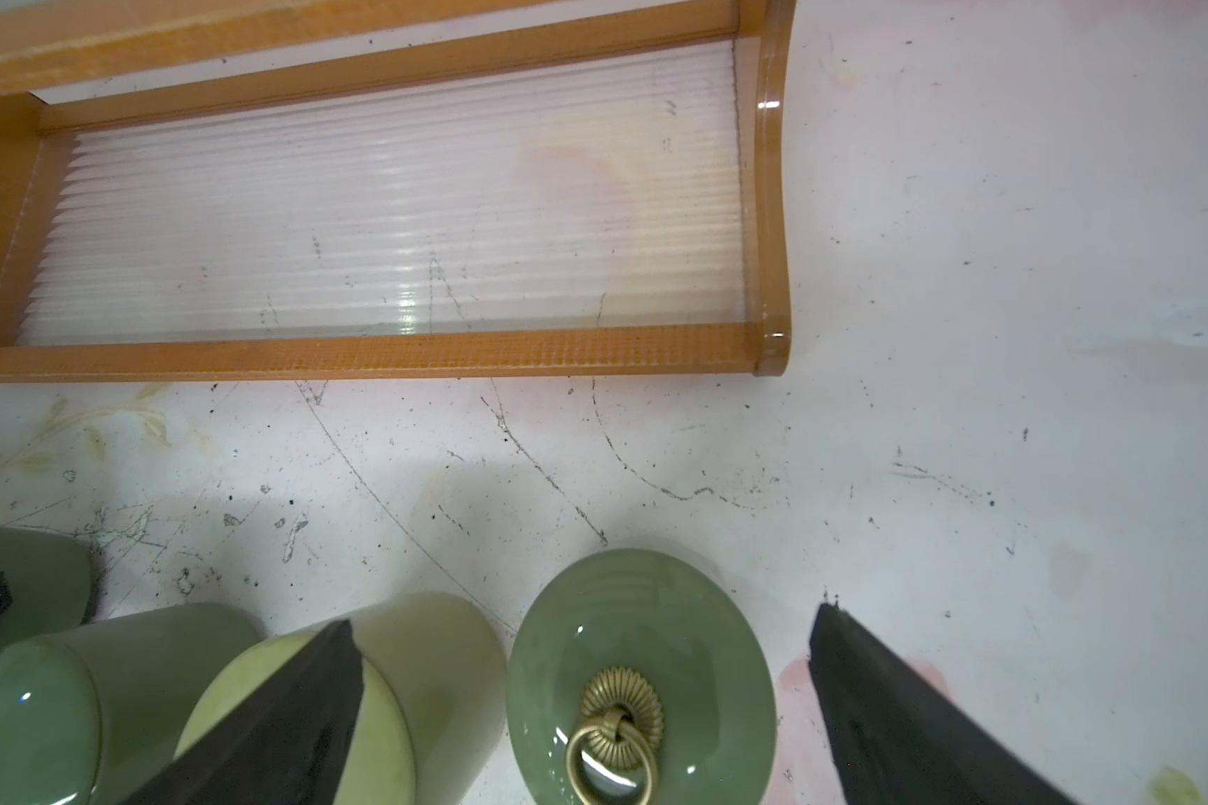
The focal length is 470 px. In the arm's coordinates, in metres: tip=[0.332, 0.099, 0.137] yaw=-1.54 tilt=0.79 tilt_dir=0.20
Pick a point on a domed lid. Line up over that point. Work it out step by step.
Domed lid: pixel (628, 624)
Spot straight below the gripper: (612, 608)
Error right in the image ≈ 0.004 m
Error up in the image ≈ -0.004 m
Image right, in the arm's axes = (cos(yaw), sin(yaw)) = (cos(-1.54), sin(-1.54)) = (0.031, -1.000)
Image up, in the arm's axes = (-sin(yaw), cos(yaw)) = (1.000, 0.031)
Move = error right × image right + error up × image up = 0.004 × (0.031, -1.000) + (-0.004) × (1.000, 0.031) = (-0.004, -0.004) m
Target = tip + move = (0.332, 0.099) + (-0.004, -0.004) = (0.328, 0.095) m
Length of the move = √((-0.004)² + (-0.004)²) = 0.006 m
Lined up before the move (within 0.02 m)? 0.006 < 0.02, so yes
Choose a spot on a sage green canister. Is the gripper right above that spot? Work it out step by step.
Sage green canister: pixel (76, 704)
Spot straight below the gripper: (612, 608)
Error right in the image ≈ -0.188 m
Error up in the image ≈ -0.034 m
Image right, in the arm's axes = (cos(yaw), sin(yaw)) = (cos(-1.54), sin(-1.54)) = (0.031, -1.000)
Image up, in the arm's axes = (-sin(yaw), cos(yaw)) = (1.000, 0.031)
Move = error right × image right + error up × image up = -0.188 × (0.031, -1.000) + (-0.034) × (1.000, 0.031) = (-0.040, 0.187) m
Target = tip + move = (0.332, 0.099) + (-0.040, 0.187) = (0.292, 0.286) m
Length of the move = √((-0.040)² + 0.187²) = 0.191 m
Lined up (within 0.02 m)? 0.191 ≥ 0.02, so no
